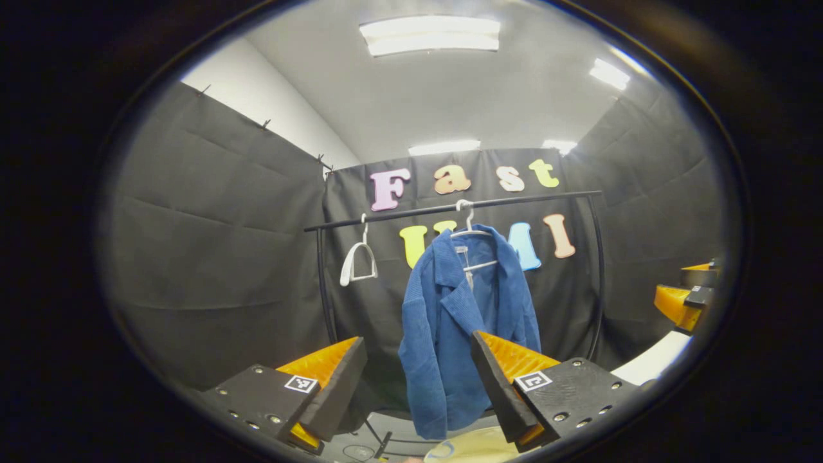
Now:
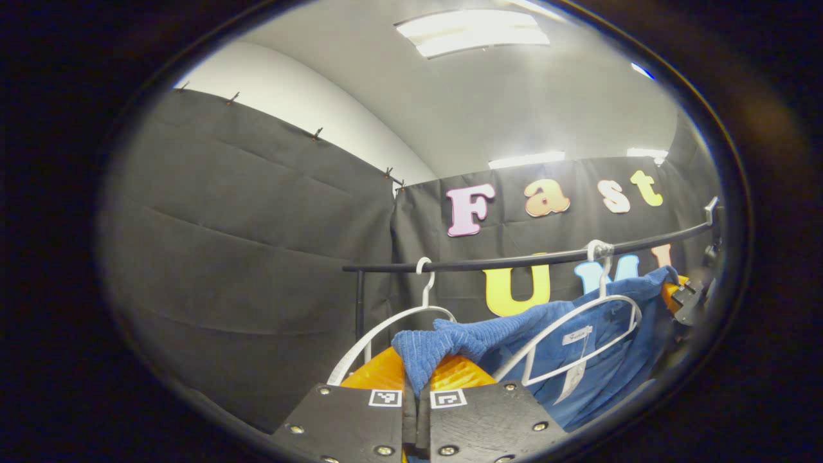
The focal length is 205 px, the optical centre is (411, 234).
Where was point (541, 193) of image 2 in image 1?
[447, 176]
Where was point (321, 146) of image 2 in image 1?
[268, 136]
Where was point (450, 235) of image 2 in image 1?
[373, 209]
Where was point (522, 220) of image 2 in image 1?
[431, 196]
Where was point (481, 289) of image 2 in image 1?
[401, 251]
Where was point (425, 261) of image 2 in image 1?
[365, 215]
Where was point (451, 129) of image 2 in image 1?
[377, 118]
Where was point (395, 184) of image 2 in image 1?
[324, 168]
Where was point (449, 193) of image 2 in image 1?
[372, 176]
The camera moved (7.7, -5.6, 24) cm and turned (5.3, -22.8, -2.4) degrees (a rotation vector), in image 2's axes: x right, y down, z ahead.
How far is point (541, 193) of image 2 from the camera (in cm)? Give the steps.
Same point in image 1: (447, 176)
Lens distortion: too large to triangulate
Depth by eye ≈ 90.4 cm
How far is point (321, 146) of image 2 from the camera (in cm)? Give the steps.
Same point in image 1: (268, 136)
Lens distortion: too large to triangulate
Depth by eye ≈ 103.0 cm
